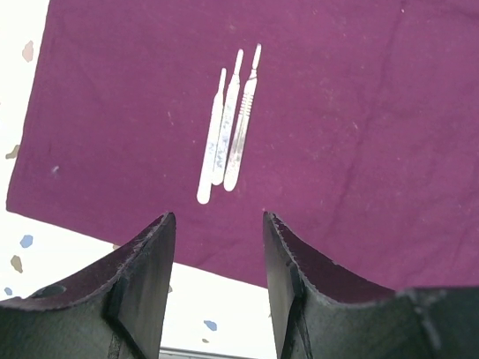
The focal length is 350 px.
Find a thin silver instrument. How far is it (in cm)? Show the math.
Pixel: (234, 164)
Endpoints: (228, 191), (257, 44)
Apparent size = sqrt((257 - 228)^2 + (191 - 44)^2) = 150 px
Real size ≈ 13.6 cm
Distance from the camera = focal length * real size / apparent size = 350 * 13.6 / 150 = 31.7 cm
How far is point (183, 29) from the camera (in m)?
0.31
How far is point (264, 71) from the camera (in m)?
0.31
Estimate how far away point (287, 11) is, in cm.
30.5
